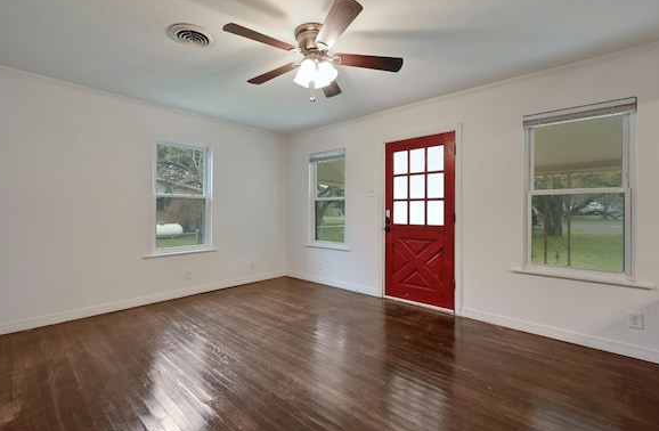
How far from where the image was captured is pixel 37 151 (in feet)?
10.3

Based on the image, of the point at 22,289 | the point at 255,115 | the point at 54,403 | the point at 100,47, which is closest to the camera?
the point at 54,403

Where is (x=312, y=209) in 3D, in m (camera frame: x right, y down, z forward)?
(-0.28, -0.11, 5.38)

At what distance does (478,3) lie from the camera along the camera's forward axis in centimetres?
202

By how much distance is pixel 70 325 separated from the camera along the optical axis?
3.25 meters

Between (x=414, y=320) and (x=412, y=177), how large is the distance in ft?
5.79

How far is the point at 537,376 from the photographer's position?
2.34 meters

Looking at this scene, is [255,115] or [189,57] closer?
[189,57]

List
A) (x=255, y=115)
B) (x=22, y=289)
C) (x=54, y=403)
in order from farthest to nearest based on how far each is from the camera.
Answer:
1. (x=255, y=115)
2. (x=22, y=289)
3. (x=54, y=403)

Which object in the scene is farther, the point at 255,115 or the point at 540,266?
the point at 255,115

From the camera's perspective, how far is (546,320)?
3.07 m

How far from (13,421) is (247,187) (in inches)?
146

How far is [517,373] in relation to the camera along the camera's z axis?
2.38 metres

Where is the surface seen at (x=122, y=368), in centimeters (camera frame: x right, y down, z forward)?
(-157, 116, 241)

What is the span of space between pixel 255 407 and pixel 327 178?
146 inches

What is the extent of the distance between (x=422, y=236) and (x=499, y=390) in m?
2.04

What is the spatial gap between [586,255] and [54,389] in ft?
14.5

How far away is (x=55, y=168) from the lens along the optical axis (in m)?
3.26

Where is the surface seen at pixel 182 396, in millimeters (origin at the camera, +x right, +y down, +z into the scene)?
(-956, 1179, 2073)

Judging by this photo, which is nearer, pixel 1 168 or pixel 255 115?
pixel 1 168

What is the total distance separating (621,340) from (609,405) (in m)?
1.01

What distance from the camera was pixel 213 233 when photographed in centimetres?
467

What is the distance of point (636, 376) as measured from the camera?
2.33 meters
